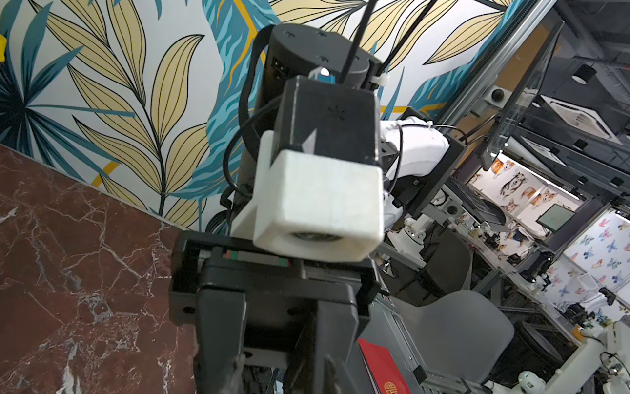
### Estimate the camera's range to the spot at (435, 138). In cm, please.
44.2 cm

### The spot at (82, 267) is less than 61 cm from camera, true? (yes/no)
yes

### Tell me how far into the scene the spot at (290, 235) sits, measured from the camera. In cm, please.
8.9 cm

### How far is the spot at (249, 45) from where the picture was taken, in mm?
604 mm

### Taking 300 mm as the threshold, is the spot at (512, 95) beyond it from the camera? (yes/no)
yes

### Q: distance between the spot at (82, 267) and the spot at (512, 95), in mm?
742 mm

